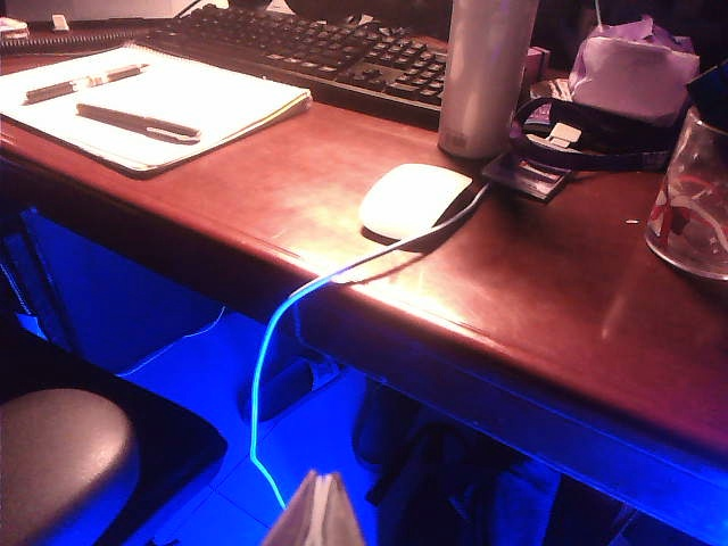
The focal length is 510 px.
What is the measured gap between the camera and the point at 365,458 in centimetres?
107.9

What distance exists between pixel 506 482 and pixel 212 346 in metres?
0.860

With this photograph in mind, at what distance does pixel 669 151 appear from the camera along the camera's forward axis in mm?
478

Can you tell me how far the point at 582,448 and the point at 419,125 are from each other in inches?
14.13

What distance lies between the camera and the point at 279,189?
1.347ft

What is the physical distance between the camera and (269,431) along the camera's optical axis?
1.129 m

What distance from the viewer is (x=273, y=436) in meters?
1.122

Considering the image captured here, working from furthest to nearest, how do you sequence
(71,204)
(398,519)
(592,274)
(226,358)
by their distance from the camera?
(226,358), (398,519), (71,204), (592,274)

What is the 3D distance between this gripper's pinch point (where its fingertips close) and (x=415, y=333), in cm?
20.5

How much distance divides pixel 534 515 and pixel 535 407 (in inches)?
19.09

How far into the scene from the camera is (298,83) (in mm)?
583

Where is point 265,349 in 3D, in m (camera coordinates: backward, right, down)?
(-0.348, -0.073, 0.051)

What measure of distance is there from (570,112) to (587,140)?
0.038 metres

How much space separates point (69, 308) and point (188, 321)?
324 mm

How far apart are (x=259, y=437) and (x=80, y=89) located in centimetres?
79.1

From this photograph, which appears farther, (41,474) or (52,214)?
(52,214)

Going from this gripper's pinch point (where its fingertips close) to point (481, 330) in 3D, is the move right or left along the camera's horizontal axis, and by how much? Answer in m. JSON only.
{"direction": "right", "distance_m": 0.070}

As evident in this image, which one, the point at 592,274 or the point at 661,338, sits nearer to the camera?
the point at 661,338

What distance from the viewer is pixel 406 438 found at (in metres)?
1.109

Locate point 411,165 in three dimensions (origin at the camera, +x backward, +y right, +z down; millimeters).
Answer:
(-423, 31, -89)

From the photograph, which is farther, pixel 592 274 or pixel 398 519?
pixel 398 519

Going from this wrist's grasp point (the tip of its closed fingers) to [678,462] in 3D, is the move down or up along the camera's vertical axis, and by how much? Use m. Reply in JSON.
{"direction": "down", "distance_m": 0.050}

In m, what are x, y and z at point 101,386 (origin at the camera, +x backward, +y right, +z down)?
(-0.551, -0.289, 0.119)

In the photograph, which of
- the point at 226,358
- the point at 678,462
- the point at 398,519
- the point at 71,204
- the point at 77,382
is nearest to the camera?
the point at 678,462

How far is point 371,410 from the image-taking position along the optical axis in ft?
3.769

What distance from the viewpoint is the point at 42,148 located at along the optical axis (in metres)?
0.452

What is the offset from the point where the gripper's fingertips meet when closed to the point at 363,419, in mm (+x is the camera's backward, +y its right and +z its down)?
(-1045, -13, 282)
